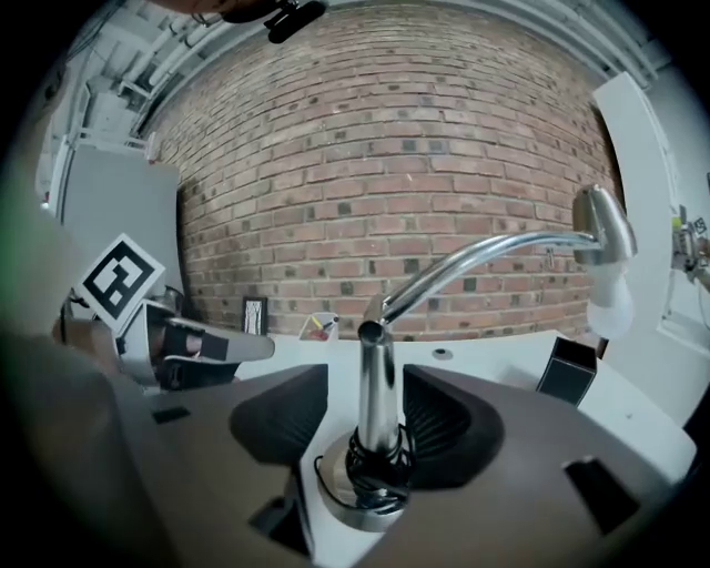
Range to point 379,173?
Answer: 41.6 centimeters.
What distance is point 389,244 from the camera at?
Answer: 45.3 centimeters.
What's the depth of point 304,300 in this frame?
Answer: 52.7 centimeters.
